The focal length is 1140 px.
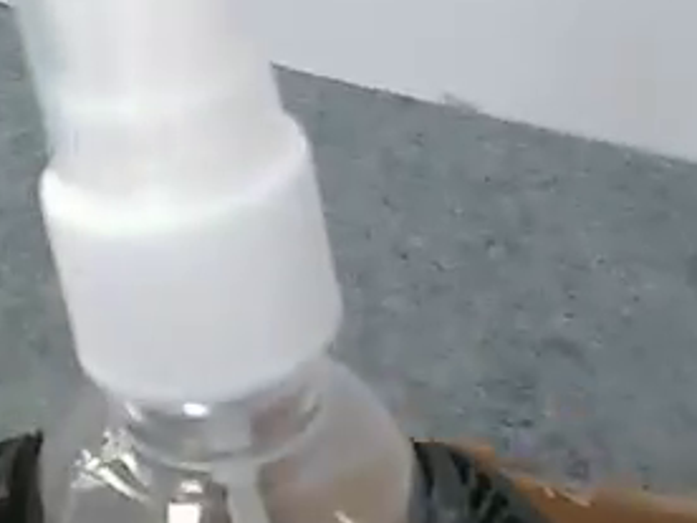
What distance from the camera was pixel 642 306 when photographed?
0.443 m

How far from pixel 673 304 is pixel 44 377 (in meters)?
0.237

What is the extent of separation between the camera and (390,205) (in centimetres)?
46.3

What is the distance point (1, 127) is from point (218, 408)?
1.222 ft

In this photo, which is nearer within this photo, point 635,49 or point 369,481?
point 369,481

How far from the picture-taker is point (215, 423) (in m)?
0.112

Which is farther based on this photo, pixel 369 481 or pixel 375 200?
pixel 375 200

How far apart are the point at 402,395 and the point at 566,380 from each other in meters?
0.061

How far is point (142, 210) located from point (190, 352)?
0.048 ft

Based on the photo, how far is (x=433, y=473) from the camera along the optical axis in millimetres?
120

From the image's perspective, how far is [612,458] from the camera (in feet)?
1.285

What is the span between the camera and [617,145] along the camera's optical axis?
0.501m

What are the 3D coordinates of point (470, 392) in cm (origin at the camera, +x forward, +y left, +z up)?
(40.6, -4.3, -4.6)

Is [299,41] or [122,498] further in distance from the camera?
[299,41]

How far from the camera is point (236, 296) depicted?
0.107 m

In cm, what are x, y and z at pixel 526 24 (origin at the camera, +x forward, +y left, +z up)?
(49.3, -7.6, 10.2)

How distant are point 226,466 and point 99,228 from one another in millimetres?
27

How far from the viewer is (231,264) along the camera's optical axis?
10.6 cm

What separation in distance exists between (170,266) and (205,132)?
0.042ft

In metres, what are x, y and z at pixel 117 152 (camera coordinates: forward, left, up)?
(0.103, 0.021, 0.010)

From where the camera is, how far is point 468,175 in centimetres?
48.1
